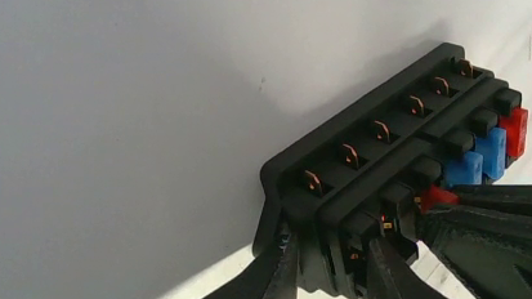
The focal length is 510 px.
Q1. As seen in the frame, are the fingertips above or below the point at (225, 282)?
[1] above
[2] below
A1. [1]

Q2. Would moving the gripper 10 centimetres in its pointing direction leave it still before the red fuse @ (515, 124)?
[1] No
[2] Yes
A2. [1]

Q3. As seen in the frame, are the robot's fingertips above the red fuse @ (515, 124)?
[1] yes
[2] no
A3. [2]

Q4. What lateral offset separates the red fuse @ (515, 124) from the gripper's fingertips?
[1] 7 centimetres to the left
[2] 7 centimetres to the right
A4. [2]

